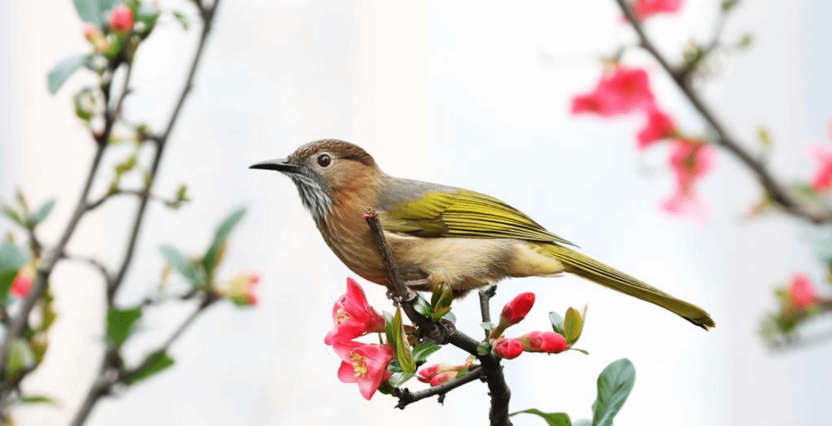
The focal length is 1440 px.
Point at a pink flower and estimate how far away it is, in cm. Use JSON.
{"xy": [617, 94], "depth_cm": 78.8}
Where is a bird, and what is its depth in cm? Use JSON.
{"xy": [439, 228], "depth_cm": 59.5}
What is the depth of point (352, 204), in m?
0.590
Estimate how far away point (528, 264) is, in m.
0.601
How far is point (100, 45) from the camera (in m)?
0.631
